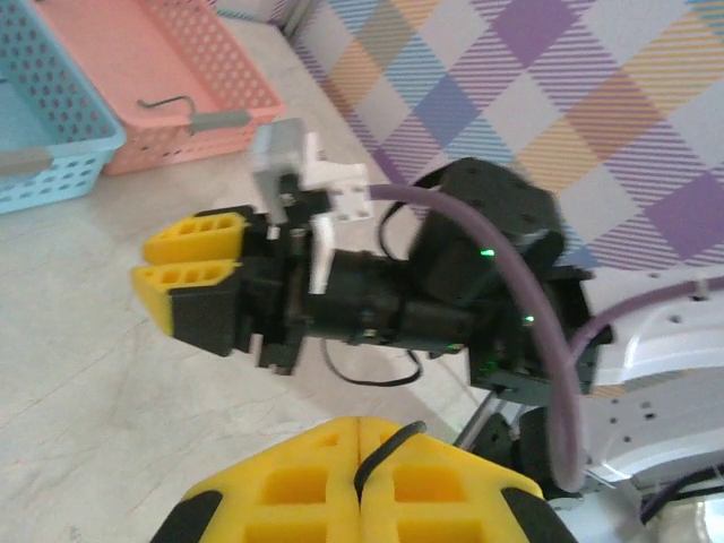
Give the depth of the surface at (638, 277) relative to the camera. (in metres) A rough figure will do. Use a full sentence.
The depth of the surface at (638, 277) is 0.27 m.

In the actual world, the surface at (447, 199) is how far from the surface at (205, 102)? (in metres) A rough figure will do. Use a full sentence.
A string stretched from the surface at (447, 199) to the surface at (205, 102) would measure 0.47 m.

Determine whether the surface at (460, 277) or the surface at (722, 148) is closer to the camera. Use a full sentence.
Of the surface at (460, 277) and the surface at (722, 148), the camera is closer to the surface at (460, 277).

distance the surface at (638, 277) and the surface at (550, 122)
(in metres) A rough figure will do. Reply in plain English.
Straight-line distance, the surface at (638, 277) to the surface at (550, 122): 0.46 m.

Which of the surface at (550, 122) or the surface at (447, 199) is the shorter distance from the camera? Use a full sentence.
Between the surface at (550, 122) and the surface at (447, 199), the lens is nearest to the surface at (447, 199).

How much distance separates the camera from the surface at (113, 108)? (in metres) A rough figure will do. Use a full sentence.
The depth at the surface at (113, 108) is 0.36 m.

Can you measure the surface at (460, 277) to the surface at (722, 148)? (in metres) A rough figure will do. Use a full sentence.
As the crow flies, the surface at (460, 277) to the surface at (722, 148) is 0.54 m.

